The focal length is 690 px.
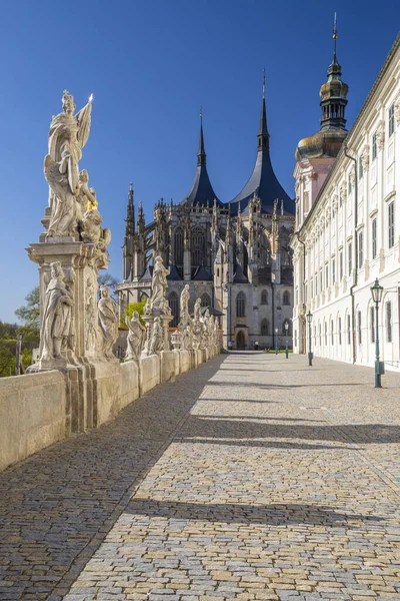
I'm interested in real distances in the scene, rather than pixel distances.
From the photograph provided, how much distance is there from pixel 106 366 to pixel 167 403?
3523 mm

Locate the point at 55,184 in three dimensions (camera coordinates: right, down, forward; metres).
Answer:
(-2.11, -1.69, 10.15)

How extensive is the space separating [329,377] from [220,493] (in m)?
18.5

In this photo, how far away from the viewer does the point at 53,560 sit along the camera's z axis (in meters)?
4.05

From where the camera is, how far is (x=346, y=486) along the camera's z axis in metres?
6.18

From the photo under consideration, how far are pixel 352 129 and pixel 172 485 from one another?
29712 millimetres

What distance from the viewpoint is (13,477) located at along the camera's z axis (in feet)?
20.7

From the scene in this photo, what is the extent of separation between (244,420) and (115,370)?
2.30m

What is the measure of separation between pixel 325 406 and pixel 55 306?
6.47 m

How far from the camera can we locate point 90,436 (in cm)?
914

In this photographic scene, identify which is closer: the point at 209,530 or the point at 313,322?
the point at 209,530

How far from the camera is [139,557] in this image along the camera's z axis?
163 inches

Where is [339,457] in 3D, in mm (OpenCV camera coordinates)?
(1557, 1746, 7738)

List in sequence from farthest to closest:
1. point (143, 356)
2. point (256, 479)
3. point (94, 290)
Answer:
point (143, 356) → point (94, 290) → point (256, 479)

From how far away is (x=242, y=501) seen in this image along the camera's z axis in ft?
18.4

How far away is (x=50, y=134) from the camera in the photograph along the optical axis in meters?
10.4

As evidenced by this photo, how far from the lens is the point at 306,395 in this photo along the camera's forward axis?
1656 cm

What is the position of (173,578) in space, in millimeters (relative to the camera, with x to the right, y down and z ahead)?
(-145, 1519, 3795)

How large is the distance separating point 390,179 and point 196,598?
24.3 metres

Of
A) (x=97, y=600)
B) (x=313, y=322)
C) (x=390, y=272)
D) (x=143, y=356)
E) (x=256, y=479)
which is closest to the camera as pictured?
(x=97, y=600)

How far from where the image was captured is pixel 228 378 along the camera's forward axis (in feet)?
78.1

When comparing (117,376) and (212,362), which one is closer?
(117,376)

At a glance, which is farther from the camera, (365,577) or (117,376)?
(117,376)
